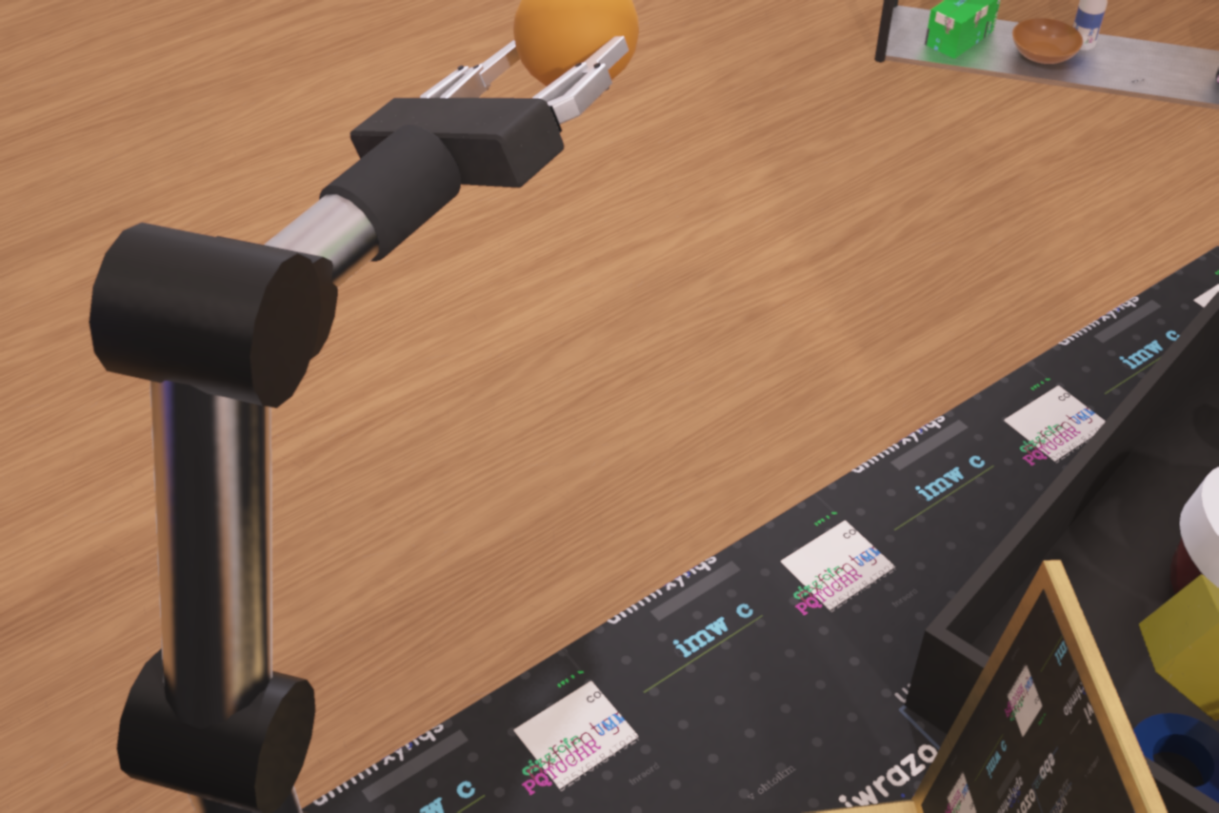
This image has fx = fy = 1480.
Is the surface at [770, 45] at less than 3.8 feet from the camera? Nope.
Between the surface at [1178, 603] and the surface at [678, 29], what's closest to the camera? The surface at [1178, 603].
What depth would a depth sensor at the camera report for the surface at [786, 2]? Answer in feet. 9.5 feet.
